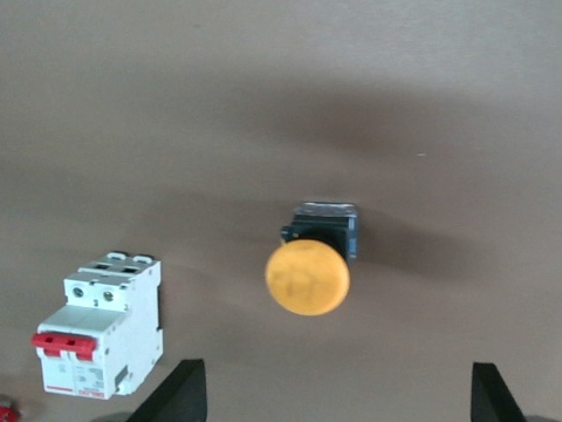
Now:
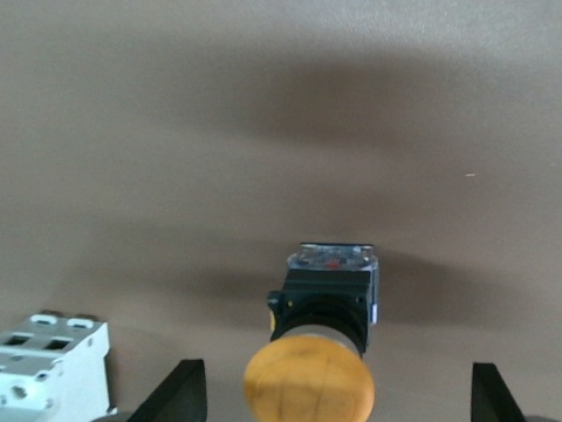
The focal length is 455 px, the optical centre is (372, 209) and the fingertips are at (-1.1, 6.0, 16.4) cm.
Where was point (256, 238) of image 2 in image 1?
[272, 199]
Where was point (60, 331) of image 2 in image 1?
[128, 263]
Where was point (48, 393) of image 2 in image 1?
[126, 300]
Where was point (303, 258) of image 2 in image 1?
[305, 210]
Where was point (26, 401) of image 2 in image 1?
[112, 303]
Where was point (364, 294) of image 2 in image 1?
[346, 230]
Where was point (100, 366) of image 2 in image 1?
[154, 292]
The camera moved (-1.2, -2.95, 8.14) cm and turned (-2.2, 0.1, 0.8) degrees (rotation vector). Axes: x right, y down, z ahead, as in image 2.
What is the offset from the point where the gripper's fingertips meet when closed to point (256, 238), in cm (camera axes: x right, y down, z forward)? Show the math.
Same point in image 1: (272, 199)
Lens distortion: small
Corrected for the turn = (272, 199) rotated by (2.2, -0.1, -0.8) degrees = (271, 183)
Shift in y = 183 - 238 = -55 px
Pixels from centre = 183 - 209 = -26 px
Depth = (focal length * move down - pixels from centre * move ahead) / shift = (455 * (-2.95) - (-26) * 8.14) / (-55) = (-1342.25 - (-211.64)) / (-55) = -1130.61 / (-55) = 20.6 cm
Right of the camera = (x - centre x) * depth / focal length = (256 - 372) * 20.6 / 455 = -5.3 cm
Down from the camera = (y - centre y) * depth / focal length = (238 - 209) * 20.6 / 455 = 1.3 cm
From the fingertips = (right, down, depth) - fingertips = (-5.3, 1.3, 20.6) - (-1.1, 6.0, 16.4) = (-4.2, -4.7, 4.2) cm
Is that point where the fingertips would close? no
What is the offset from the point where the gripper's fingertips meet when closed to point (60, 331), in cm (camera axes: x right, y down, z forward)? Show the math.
Same point in image 1: (128, 263)
Lens distortion: small
Corrected for the turn = (128, 263) rotated by (2.2, -0.1, -0.8) degrees = (129, 249)
Shift in y = 249 - 331 = -82 px
Pixels from centre = 249 - 209 = 40 px
Depth = (focal length * move down - pixels from centre * move ahead) / shift = (455 * (-2.95) - 40 * 8.14) / (-82) = (-1342.25 - 325.6) / (-82) = -1667.85 / (-82) = 20.3 cm
Right of the camera ≈ -14.1 cm
Down from the camera ≈ 5.5 cm
From the fingertips = (right, down, depth) - fingertips = (-14.1, 5.5, 20.3) - (-1.1, 6.0, 16.4) = (-13.0, -0.5, 3.9) cm
Is that point where the fingertips would close? no
